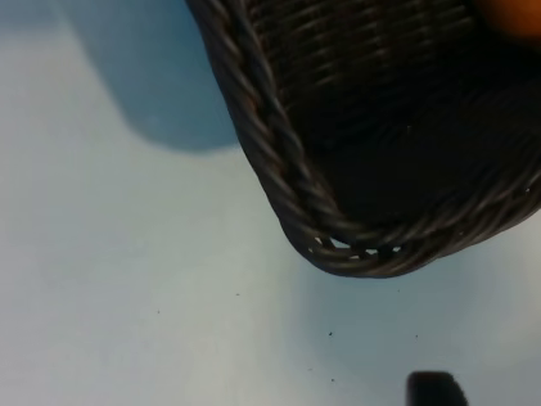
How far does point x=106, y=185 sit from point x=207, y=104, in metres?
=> approximately 0.067 m
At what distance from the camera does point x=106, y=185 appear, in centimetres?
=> approximately 34.5 cm
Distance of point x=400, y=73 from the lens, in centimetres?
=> approximately 35.2 cm
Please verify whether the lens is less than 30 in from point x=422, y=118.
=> yes
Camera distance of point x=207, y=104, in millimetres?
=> approximately 352 mm
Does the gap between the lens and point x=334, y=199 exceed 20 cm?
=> yes
